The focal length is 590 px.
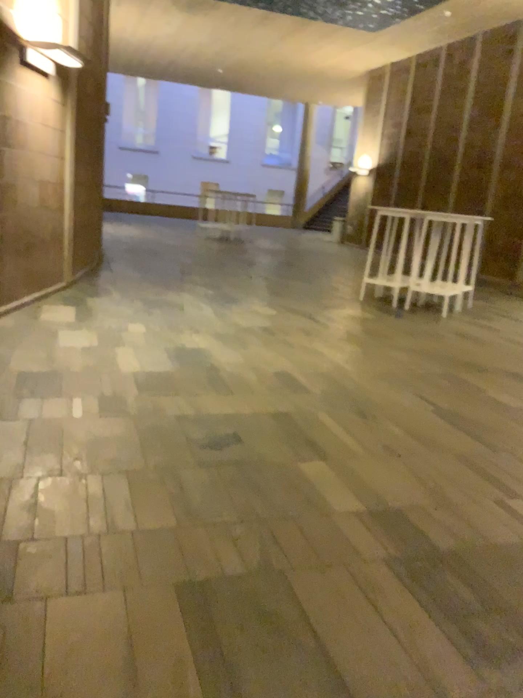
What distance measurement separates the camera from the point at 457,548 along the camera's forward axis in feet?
7.15

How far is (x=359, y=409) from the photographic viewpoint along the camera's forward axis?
3.56 meters

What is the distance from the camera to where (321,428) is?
10.5ft

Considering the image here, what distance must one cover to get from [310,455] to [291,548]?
2.64 feet

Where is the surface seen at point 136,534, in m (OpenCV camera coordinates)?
(-0.44, 0.68, 2.05)

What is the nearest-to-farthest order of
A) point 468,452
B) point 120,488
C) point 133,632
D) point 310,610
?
point 133,632, point 310,610, point 120,488, point 468,452

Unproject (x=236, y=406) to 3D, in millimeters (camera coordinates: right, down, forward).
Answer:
(-135, 374, 3371)

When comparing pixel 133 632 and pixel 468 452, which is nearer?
pixel 133 632

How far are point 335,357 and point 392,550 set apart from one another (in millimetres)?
2573

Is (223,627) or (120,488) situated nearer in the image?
(223,627)

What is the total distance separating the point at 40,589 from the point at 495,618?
4.55 ft

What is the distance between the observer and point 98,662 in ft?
4.90

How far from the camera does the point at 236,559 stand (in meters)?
1.98

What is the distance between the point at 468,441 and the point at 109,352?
241cm

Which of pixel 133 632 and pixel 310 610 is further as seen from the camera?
pixel 310 610

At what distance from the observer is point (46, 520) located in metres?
2.08

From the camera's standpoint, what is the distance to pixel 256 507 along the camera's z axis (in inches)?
91.0

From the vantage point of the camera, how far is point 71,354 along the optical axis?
13.0ft

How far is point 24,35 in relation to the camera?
15.8ft

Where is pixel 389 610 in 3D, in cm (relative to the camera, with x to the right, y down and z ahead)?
(40, 83, 180)

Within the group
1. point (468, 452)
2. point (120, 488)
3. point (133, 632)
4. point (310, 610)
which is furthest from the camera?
point (468, 452)

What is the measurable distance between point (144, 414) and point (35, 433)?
22.3 inches

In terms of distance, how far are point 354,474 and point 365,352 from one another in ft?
7.51
